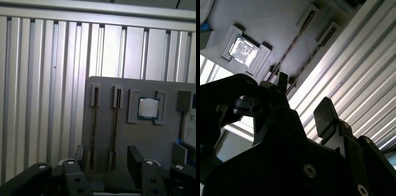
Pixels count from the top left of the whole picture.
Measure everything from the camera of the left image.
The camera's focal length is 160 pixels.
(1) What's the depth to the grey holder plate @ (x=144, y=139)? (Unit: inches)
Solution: 11.2 inches
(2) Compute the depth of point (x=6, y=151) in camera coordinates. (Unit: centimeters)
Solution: 28.2 centimeters
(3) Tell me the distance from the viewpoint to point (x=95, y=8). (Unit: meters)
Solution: 0.278 meters
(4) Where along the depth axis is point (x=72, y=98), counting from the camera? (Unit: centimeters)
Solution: 28.4 centimeters
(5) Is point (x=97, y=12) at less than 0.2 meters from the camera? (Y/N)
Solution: N
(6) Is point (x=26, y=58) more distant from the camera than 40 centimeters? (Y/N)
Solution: N
